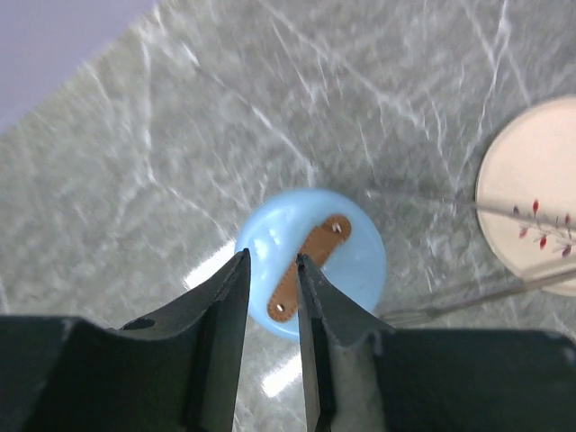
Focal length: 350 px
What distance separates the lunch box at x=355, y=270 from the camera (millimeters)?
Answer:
Maybe 231 mm.
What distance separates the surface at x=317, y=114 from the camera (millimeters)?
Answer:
Maybe 395 mm.
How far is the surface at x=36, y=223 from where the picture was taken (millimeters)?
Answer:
It's 412 mm away.
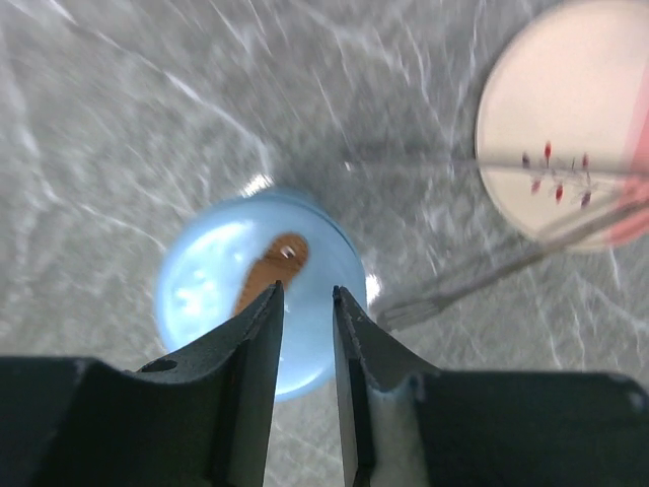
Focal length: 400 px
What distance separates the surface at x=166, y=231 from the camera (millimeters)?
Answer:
Maybe 343 mm.
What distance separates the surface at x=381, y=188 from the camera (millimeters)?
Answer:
Maybe 348 mm.
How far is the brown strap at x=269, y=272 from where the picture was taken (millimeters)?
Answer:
It's 180 mm away.
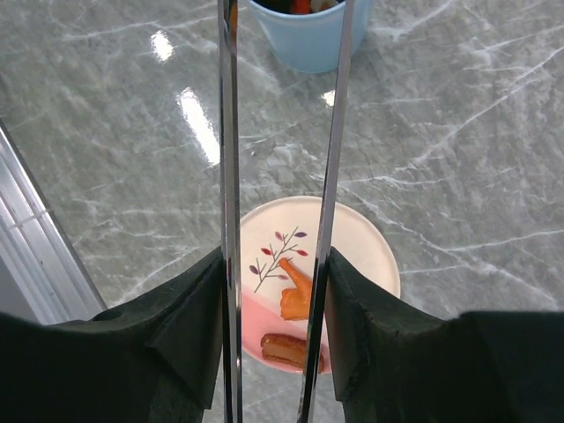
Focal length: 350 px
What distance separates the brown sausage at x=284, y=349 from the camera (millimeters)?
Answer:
Maybe 394 mm.
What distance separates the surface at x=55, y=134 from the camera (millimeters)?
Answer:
Maybe 400 mm.
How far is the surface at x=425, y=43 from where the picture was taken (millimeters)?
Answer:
It's 341 mm away.
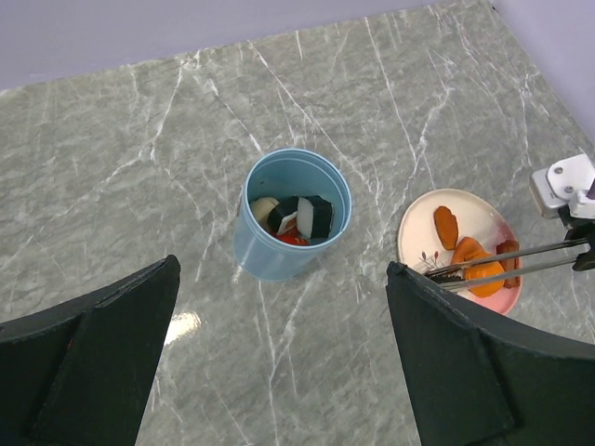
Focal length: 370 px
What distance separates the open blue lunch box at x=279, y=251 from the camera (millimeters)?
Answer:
Maybe 348 mm.
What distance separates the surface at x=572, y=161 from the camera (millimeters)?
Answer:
Maybe 308 mm.
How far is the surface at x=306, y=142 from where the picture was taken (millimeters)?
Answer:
It's 555 mm away.
